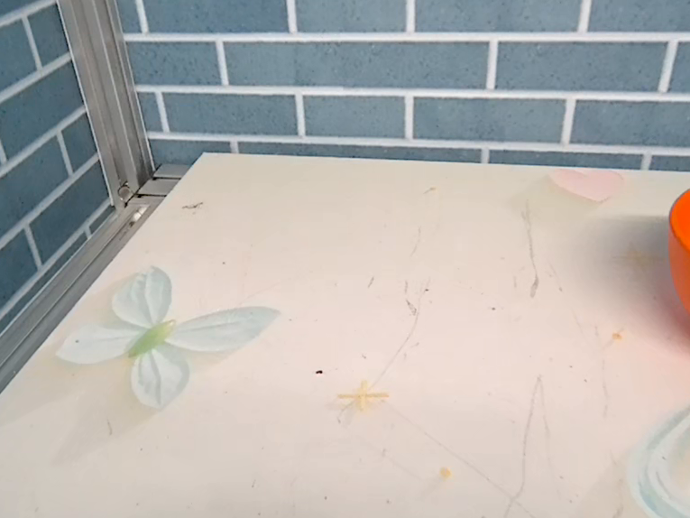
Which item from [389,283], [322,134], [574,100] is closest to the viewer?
[389,283]

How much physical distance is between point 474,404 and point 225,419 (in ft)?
0.378

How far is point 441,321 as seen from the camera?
32.7 centimetres

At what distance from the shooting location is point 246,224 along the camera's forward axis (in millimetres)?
417

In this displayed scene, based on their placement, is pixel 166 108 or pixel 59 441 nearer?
pixel 59 441

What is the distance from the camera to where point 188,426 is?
282 mm

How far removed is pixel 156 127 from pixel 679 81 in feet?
1.368

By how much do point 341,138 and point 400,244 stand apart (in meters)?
0.143

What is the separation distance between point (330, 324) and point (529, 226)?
0.503 feet

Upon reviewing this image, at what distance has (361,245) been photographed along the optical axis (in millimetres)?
387

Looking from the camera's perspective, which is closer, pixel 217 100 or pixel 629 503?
pixel 629 503

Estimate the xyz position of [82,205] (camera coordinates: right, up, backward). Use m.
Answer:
(-0.217, 0.042, -0.502)

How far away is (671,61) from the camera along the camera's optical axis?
0.417 metres

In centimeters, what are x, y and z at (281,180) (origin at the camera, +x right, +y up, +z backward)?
(-4.9, 5.7, -46.6)

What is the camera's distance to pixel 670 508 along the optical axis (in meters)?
0.239

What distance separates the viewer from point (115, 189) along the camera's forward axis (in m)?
0.522

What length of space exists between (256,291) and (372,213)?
0.347 feet

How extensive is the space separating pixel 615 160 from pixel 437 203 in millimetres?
151

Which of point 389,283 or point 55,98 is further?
point 55,98

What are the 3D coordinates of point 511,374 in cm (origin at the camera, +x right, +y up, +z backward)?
(8.0, -5.2, -29.6)

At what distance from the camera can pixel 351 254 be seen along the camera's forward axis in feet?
1.247

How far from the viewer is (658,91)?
42.9cm

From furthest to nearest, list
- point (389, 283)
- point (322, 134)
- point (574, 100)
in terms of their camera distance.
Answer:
point (322, 134) > point (574, 100) > point (389, 283)
